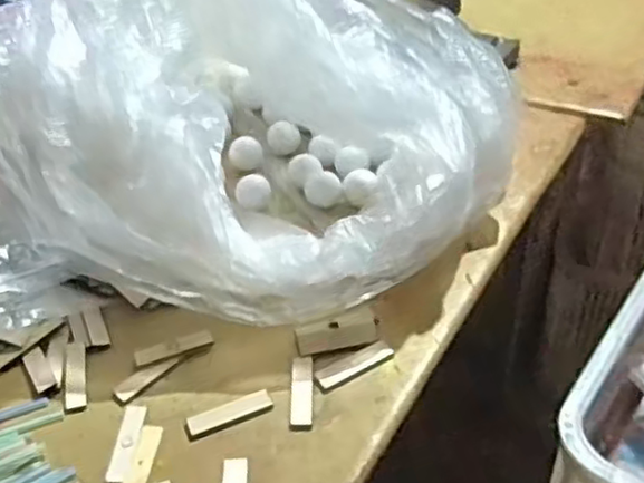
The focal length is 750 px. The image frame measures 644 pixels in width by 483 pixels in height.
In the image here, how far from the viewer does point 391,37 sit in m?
0.687

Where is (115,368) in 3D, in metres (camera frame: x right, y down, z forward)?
(-0.158, 0.096, 0.566)

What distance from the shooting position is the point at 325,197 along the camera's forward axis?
704mm

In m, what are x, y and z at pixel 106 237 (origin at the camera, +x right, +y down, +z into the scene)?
(-0.168, -0.004, 0.569)

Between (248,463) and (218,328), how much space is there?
0.397ft

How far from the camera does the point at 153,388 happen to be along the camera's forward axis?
55.2 centimetres

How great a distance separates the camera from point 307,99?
27.64 inches

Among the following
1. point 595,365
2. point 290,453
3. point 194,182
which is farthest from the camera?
point 595,365

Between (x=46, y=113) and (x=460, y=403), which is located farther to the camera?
(x=460, y=403)

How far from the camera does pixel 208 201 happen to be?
0.566 metres

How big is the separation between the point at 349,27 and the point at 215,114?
0.175 m

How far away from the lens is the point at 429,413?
1239 millimetres

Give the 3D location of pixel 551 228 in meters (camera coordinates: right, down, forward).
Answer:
(0.369, -0.025, 1.264)

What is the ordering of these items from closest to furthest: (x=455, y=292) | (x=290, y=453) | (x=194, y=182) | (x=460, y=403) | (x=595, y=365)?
(x=290, y=453) < (x=194, y=182) < (x=455, y=292) < (x=595, y=365) < (x=460, y=403)

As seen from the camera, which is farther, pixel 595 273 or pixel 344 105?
pixel 595 273

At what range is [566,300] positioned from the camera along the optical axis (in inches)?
51.11

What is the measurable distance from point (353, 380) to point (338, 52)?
27.3cm

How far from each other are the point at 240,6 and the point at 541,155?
0.336 meters

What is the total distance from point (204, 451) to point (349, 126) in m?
0.303

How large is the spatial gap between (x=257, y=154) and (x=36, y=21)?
24.7 cm

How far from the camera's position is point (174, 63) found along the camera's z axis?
643 mm

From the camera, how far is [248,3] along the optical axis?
2.353 feet

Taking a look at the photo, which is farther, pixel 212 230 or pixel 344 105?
pixel 344 105
